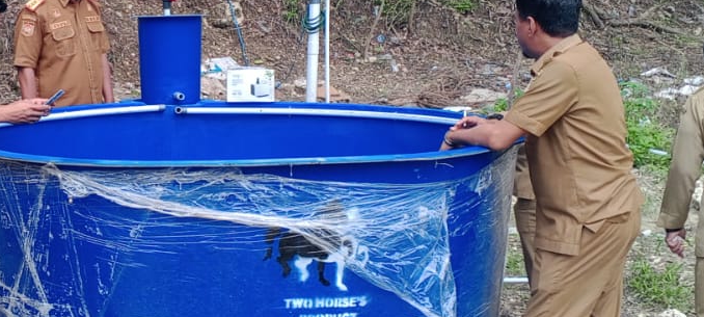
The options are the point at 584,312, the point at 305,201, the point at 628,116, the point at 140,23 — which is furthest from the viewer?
the point at 628,116

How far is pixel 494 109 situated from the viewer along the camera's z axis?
8.13m

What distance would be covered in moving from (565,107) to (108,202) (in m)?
1.37

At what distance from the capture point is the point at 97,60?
4.87 meters

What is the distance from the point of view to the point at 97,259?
3017mm

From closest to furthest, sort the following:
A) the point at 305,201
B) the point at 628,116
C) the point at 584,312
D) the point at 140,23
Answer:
1. the point at 305,201
2. the point at 584,312
3. the point at 140,23
4. the point at 628,116

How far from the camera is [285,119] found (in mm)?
4369

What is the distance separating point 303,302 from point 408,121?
4.36 ft

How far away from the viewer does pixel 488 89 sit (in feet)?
28.7

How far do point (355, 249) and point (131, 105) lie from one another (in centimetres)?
149

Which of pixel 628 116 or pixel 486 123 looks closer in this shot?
pixel 486 123

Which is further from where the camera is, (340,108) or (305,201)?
(340,108)

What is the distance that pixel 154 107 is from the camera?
424 centimetres

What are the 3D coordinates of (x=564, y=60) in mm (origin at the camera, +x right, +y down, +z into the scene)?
(616, -291, 3404)

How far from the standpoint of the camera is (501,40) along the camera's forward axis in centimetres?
1009

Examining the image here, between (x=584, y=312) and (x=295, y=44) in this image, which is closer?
(x=584, y=312)

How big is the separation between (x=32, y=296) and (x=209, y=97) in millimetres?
4667

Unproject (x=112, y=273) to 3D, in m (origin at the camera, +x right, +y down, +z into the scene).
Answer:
(-0.66, 0.32, 3.01)

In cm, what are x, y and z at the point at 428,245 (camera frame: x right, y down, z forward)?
(21, 24, 323)

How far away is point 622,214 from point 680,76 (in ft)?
20.3

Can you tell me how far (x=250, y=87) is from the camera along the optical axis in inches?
189

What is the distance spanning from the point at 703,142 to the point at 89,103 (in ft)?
8.05

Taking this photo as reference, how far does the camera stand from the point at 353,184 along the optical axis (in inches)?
119
